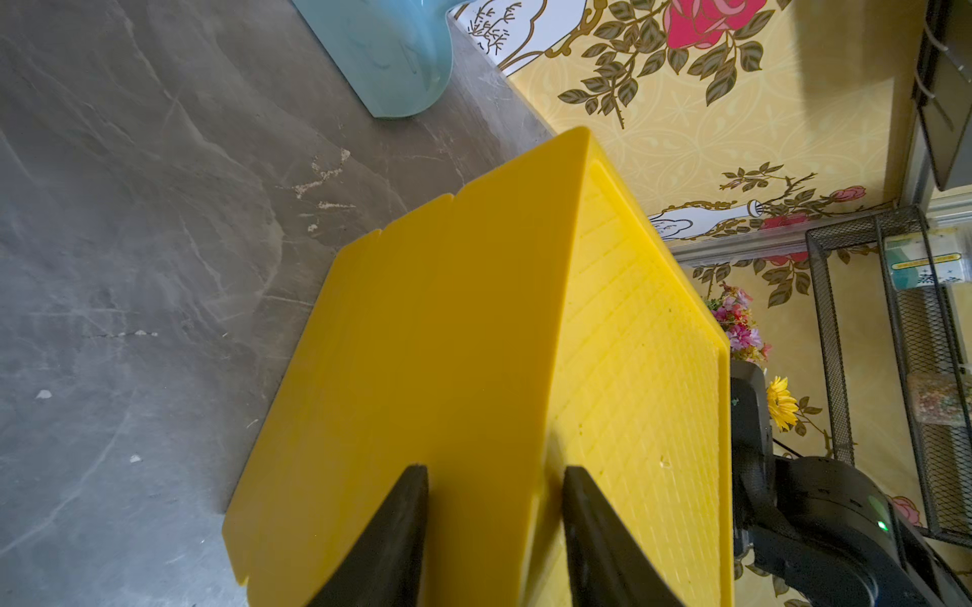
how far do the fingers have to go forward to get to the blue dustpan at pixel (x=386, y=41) 12.5 inches ahead.
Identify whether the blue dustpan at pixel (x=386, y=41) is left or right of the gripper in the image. Left for the blue dustpan at pixel (x=386, y=41).
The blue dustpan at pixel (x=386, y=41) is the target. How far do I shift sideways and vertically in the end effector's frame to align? It's 3.7 inches to the left and 5.6 inches up.
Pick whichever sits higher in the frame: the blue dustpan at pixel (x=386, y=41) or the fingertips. The blue dustpan at pixel (x=386, y=41) is higher in the frame.
